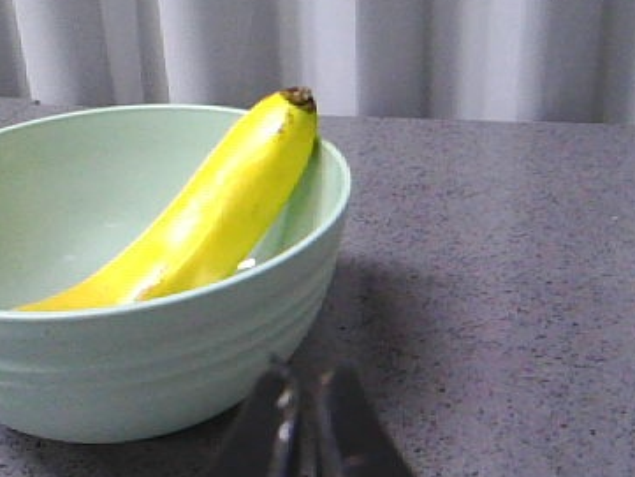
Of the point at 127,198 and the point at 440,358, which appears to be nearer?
the point at 440,358

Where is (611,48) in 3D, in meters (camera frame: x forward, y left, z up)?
(0.661, -0.225, 0.146)

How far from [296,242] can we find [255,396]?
297mm

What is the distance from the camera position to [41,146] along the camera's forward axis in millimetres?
422

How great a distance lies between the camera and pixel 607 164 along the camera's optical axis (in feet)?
1.93

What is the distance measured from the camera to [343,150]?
62.5cm

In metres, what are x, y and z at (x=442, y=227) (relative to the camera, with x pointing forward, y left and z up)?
(0.515, -0.074, 0.006)

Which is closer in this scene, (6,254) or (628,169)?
(6,254)

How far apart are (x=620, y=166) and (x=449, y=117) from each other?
0.16 m

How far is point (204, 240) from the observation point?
0.38m

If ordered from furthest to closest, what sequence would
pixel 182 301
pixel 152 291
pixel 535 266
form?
pixel 535 266 → pixel 152 291 → pixel 182 301

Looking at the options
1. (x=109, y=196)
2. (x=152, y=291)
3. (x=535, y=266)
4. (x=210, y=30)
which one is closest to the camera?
(x=152, y=291)

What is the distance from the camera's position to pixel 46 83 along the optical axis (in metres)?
0.75

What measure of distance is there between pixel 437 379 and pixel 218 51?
41.1 centimetres

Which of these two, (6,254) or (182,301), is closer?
(182,301)

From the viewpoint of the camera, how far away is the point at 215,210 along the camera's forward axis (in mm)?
375

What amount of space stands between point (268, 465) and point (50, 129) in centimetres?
36.4

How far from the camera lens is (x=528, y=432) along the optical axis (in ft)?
1.17

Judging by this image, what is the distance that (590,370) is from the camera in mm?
391

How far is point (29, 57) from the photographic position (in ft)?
2.45

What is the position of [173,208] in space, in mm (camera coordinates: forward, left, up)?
(386, 65, 13)

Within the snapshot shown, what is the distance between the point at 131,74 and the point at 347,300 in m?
0.40

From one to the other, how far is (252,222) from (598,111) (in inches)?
15.90
